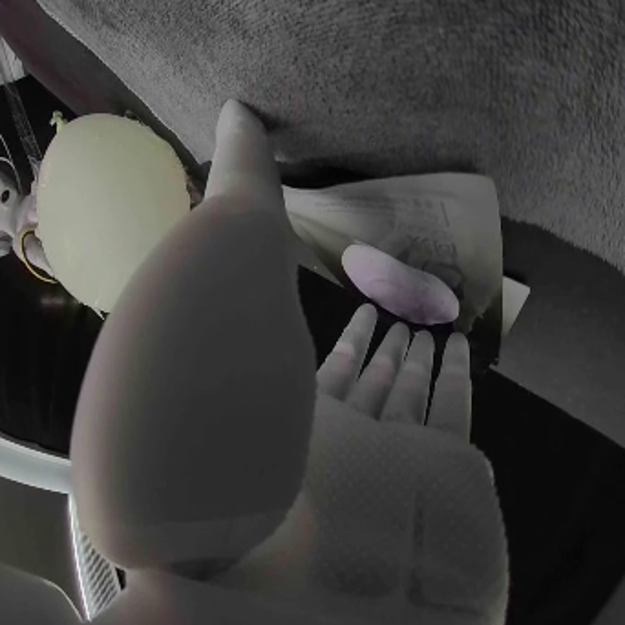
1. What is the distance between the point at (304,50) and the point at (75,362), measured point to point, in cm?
The distance is about 155.7 cm.
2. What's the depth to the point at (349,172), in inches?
It's 3.7 in away.
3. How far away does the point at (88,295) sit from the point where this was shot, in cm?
Somewhere near 17.7 cm.
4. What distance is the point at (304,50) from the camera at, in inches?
Looks like 2.0 in.
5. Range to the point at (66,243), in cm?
I'd estimate 14.5 cm.
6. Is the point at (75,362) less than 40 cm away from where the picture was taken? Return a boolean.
false
